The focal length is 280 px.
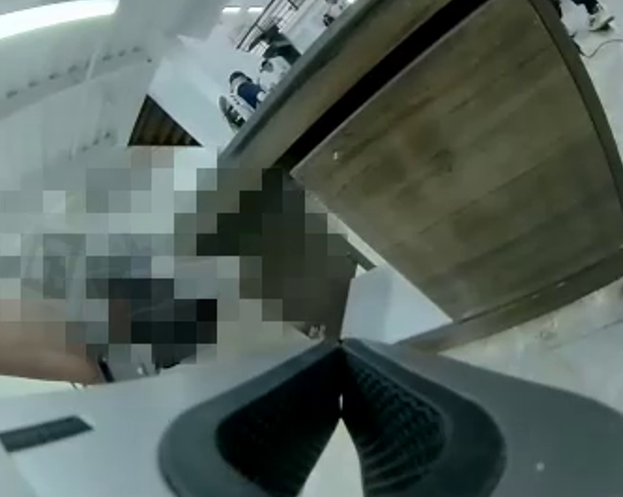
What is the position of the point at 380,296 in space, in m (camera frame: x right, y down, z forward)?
(0.198, 0.142, 0.806)

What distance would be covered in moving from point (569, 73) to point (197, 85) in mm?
3736

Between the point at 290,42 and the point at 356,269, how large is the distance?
0.76 m

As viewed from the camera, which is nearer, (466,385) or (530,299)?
(466,385)

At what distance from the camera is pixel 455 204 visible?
35.8 centimetres

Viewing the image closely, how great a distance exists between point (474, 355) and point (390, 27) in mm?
764

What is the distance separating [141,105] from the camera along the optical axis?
357.8cm

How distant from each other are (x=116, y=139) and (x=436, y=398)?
202.10 inches

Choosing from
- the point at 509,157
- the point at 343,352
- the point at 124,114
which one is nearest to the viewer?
the point at 343,352

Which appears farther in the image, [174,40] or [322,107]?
[174,40]

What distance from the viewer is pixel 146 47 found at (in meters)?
2.81

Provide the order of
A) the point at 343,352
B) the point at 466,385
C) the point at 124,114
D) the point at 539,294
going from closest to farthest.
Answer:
the point at 466,385, the point at 343,352, the point at 539,294, the point at 124,114

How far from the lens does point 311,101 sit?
1.024 ft

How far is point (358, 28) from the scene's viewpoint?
0.782 feet

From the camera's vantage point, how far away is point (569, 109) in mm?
221

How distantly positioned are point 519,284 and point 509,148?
0.901 feet

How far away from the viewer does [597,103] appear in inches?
7.91

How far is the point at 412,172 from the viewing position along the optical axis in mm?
344

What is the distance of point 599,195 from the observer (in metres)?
0.27

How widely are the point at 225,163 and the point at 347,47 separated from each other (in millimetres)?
246

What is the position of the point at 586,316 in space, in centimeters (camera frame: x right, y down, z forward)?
(60.5, 18.2, 46.5)

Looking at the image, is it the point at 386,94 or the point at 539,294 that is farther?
the point at 539,294

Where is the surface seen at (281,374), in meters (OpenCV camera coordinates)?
(-0.010, 0.039, 0.087)
